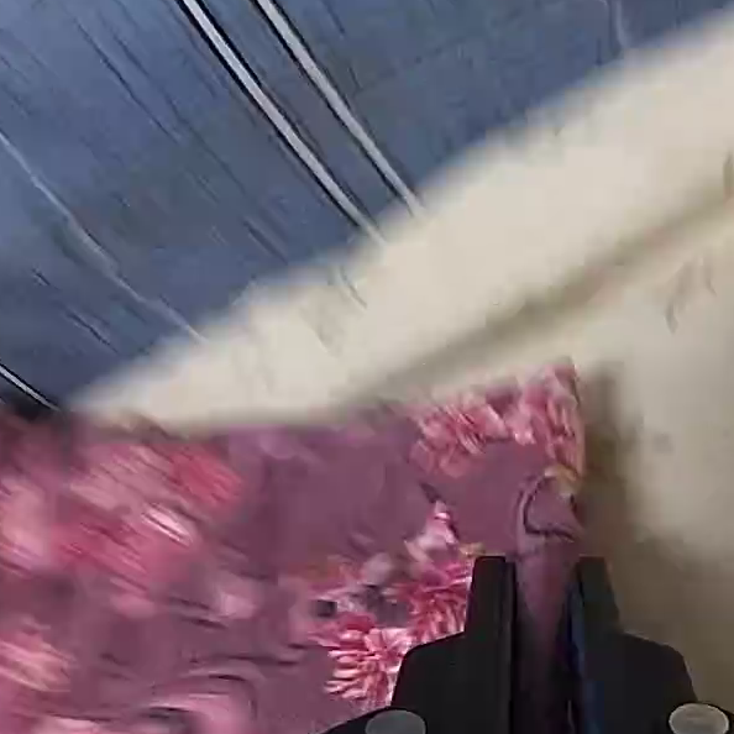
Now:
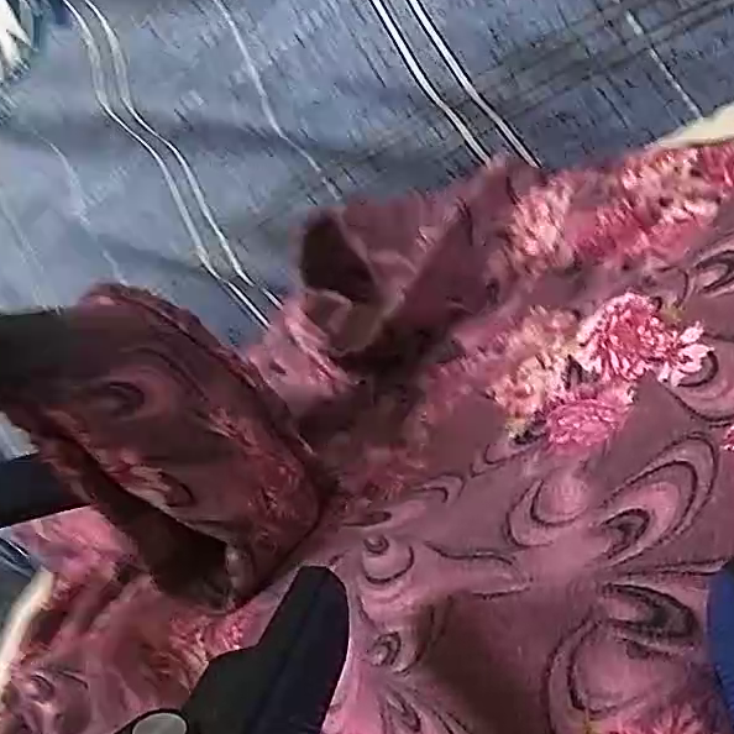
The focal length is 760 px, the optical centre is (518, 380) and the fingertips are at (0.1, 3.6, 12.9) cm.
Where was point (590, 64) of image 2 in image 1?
[47, 290]
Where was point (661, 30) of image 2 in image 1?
[120, 243]
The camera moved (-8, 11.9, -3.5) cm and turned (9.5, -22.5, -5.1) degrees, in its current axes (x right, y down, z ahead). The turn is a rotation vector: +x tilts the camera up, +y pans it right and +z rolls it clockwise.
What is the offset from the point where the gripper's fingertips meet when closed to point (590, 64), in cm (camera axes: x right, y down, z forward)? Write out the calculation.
Match in image 1: (47, 290)
Lens distortion: significant, but it mostly cancels in the depth
Without the rotation = (47, 290) rotated by (-9.5, 22.5, 5.1) degrees = (399, 398)
Parallax in y = 398 - 64 = 334 px
Pixels from centre = 398 - 380 = 18 px
Depth = (focal length * move down - pixels from centre * move ahead) / parallax = (760 * 11.9 - 18 * (-3.5)) / 334 = (9044 - (-63)) / 334 = 9107 / 334 = 27.3 cm
Right of the camera ~ 2.8 cm
Down from the camera ~ -12.1 cm
Offset = (right, down, depth) - fingertips = (2.8, -12.1, 27.3) - (0.1, 3.6, 12.9) = (2.7, -15.7, 14.4) cm
Is that point where the fingertips would close? no
